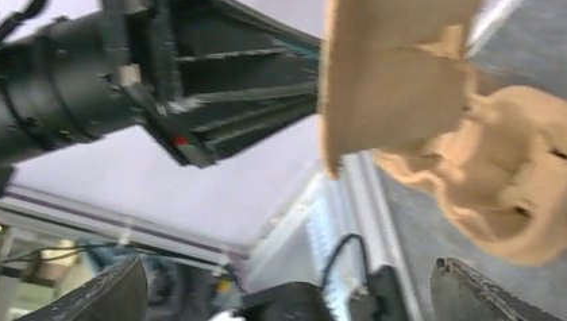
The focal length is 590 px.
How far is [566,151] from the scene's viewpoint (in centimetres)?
38.1

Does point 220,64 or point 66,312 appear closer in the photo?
point 66,312

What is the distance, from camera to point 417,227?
0.543 meters

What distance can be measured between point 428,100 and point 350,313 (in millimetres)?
422

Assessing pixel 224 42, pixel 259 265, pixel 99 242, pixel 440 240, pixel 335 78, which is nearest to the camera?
pixel 335 78

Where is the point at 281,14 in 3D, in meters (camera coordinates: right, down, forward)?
(-0.002, -0.145, 0.597)

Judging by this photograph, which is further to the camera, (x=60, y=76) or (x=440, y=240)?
(x=440, y=240)

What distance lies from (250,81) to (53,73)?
89mm

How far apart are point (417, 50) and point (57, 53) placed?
0.550ft

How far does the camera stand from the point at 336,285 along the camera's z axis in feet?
2.047

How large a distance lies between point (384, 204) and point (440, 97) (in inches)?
16.37

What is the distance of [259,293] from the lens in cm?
45.3

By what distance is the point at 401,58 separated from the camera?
178 mm

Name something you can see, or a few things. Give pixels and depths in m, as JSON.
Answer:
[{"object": "carrier", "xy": [393, 15], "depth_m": 0.168}]

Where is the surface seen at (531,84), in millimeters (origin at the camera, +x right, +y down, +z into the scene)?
(202, -61, 476)

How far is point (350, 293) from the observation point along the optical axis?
585 millimetres

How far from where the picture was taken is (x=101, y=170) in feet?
2.333

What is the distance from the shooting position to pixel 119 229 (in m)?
0.756
